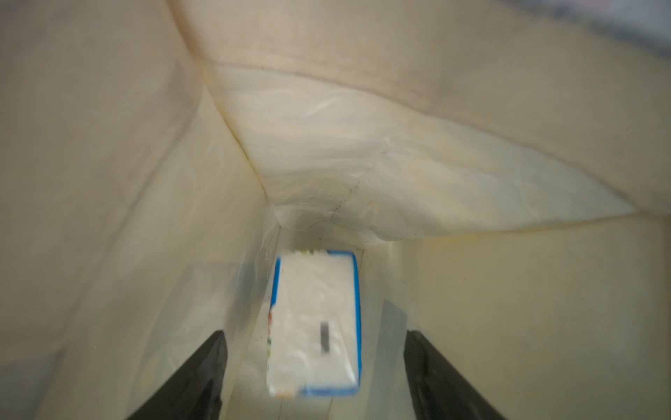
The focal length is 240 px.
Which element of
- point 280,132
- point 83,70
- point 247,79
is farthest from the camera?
point 280,132

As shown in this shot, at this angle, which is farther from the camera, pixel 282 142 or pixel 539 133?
pixel 282 142

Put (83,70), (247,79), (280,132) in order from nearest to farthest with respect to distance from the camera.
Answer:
(83,70)
(247,79)
(280,132)

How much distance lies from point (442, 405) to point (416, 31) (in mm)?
93

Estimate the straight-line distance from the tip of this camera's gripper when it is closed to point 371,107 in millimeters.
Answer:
84

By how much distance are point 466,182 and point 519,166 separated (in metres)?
0.017

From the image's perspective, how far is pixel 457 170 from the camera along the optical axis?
8.1 centimetres

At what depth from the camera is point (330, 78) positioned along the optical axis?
60 millimetres

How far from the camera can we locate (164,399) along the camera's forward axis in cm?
6.2

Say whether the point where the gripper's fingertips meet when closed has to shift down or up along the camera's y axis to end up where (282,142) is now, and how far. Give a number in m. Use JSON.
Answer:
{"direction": "up", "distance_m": 0.076}

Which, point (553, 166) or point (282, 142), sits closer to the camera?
point (553, 166)

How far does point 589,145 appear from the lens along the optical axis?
0.056 meters

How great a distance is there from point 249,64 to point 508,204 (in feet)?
0.319

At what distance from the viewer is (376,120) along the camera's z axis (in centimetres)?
7.1

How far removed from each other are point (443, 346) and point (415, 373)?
0.063 meters

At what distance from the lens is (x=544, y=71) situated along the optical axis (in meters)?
0.047

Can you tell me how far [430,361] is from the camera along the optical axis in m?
0.075

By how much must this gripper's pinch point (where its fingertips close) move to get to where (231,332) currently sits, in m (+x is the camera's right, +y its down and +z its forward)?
(-0.076, 0.046, 0.104)

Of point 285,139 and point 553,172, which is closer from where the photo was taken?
point 553,172

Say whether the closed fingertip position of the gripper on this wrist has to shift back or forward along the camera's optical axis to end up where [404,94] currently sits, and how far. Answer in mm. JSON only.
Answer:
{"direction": "back", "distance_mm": 35}

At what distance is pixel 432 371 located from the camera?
74 millimetres

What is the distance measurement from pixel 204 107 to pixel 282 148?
0.109ft

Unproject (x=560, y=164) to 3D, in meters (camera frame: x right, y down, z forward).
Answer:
(0.064, -0.011, 0.063)

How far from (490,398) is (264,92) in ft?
0.488

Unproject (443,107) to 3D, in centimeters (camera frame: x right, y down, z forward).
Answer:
(3.2, -2.5, 6.0)

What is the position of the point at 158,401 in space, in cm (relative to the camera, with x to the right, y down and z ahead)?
(-4.2, 4.6, 6.1)

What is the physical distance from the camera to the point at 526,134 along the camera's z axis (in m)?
0.059
